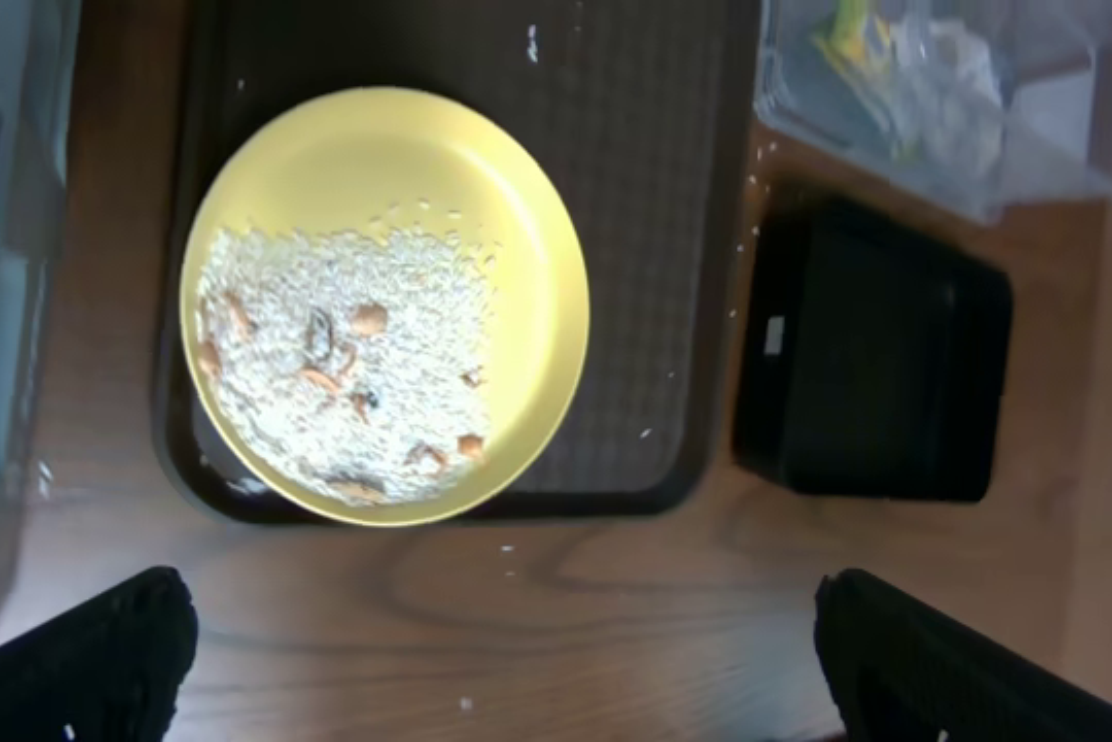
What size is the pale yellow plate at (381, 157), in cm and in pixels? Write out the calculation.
Real span ≈ 18.2 cm
Opposite edges: (384, 89), (384, 524)
Span in the image = 524 - 89 = 435 px
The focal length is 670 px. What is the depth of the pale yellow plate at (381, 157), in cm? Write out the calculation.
Distance from the camera = focal length · real span / span in the image = 670 · 18.2 / 435 = 28.0 cm
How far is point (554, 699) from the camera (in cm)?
36.9
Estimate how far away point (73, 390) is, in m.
0.24
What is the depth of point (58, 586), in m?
0.24
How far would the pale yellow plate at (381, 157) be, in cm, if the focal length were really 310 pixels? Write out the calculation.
Distance from the camera = focal length · real span / span in the image = 310 · 18.2 / 435 = 13.0 cm
